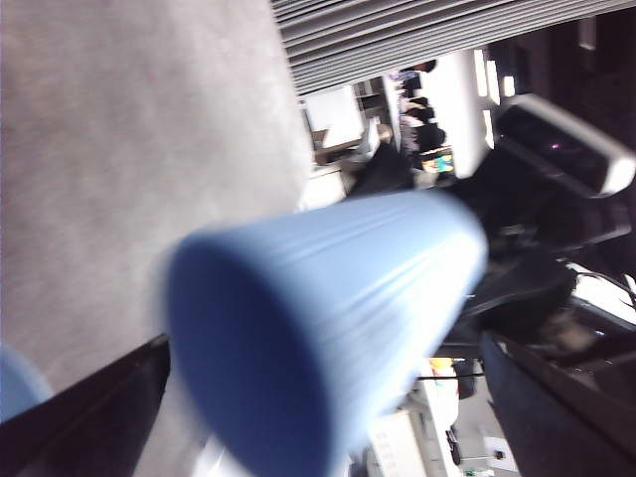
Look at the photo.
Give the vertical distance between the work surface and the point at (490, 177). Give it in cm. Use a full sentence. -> Relative to the work surface, the height of the point at (490, 177) is 23.2 centimetres.
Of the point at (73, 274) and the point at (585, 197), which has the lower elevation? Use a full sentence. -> The one that's lower is the point at (73, 274).
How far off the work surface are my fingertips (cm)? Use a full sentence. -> The fingertips are 16.6 centimetres off the work surface.
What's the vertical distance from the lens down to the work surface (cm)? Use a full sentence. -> The camera is 20.0 centimetres above the work surface.
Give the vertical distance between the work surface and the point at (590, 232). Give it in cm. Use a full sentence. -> The point at (590, 232) is 27.1 centimetres above the work surface.
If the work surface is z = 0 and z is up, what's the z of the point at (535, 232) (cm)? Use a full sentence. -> Relative to the work surface, the height of the point at (535, 232) is 24.8 centimetres.
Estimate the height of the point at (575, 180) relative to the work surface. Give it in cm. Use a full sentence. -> Measured up from the work surface, the point at (575, 180) is at 26.6 centimetres.
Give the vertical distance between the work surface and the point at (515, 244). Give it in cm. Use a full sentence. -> Relative to the work surface, the height of the point at (515, 244) is 23.7 centimetres.
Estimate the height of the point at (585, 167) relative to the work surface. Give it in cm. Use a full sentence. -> The point at (585, 167) is 27.1 centimetres above the work surface.
